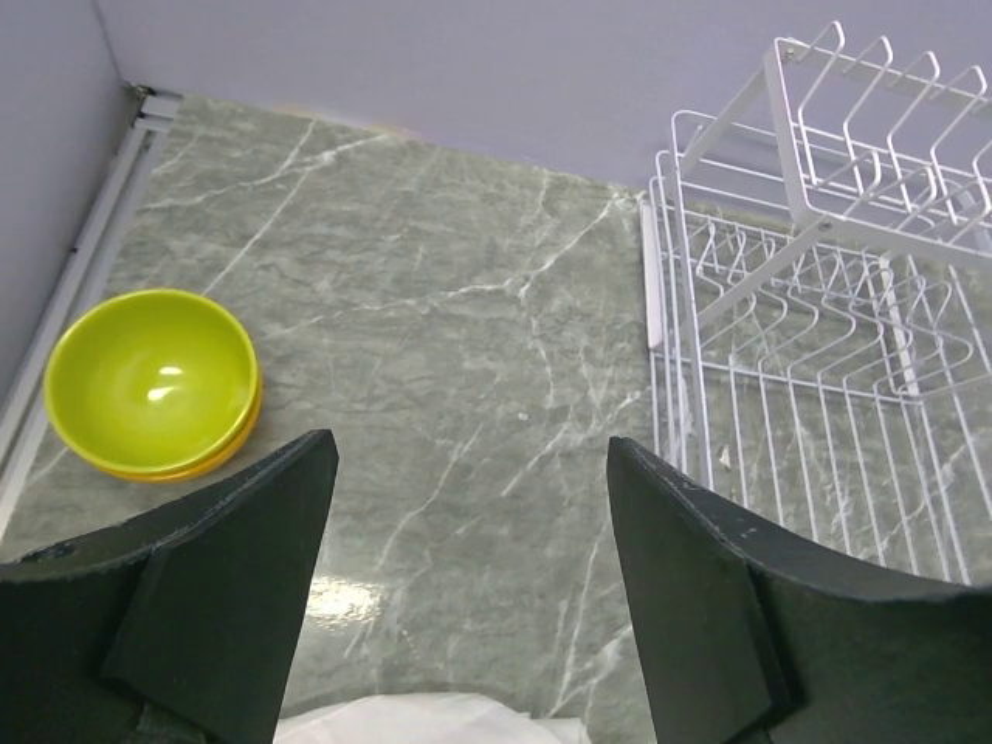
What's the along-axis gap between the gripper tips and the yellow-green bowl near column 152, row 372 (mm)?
163 mm in the pointing direction.
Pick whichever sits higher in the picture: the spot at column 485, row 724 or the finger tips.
The finger tips are higher in the picture.
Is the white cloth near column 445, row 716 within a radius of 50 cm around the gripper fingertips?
Yes
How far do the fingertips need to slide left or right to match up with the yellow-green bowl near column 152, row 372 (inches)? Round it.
From here, 8 in left.
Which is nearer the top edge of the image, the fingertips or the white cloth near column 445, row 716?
The fingertips are nearer the top of the image than the white cloth near column 445, row 716.
